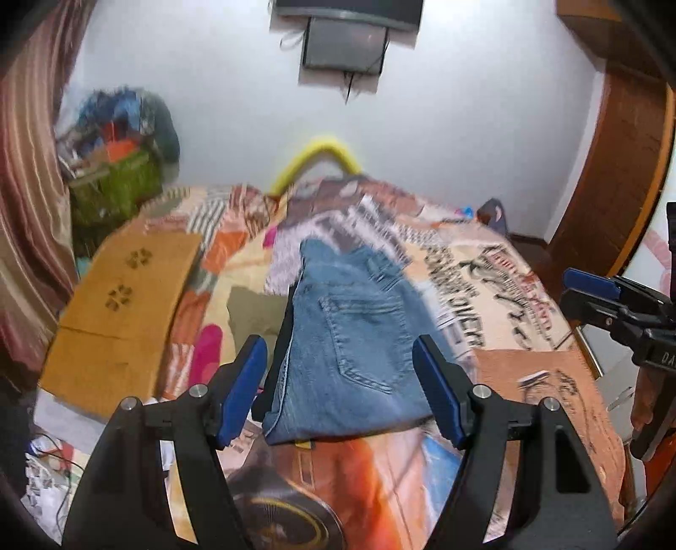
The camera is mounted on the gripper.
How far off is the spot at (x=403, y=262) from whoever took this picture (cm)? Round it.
Somewhere near 58 cm.
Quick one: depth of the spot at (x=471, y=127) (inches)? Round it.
51 in or so.
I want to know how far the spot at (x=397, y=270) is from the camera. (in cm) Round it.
The camera is 43 cm from the spot at (x=397, y=270).
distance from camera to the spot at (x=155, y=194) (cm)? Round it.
119 cm, roughly.
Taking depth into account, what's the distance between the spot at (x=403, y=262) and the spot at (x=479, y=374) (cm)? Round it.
That's roughly 31 cm.
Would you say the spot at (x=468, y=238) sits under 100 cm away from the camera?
yes
